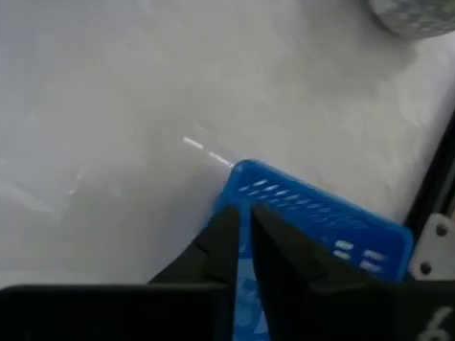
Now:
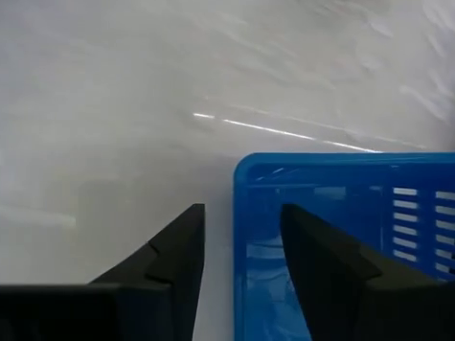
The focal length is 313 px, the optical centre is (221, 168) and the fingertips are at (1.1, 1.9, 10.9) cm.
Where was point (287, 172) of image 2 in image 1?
[265, 189]
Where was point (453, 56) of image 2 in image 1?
[411, 143]
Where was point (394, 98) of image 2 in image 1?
[359, 159]
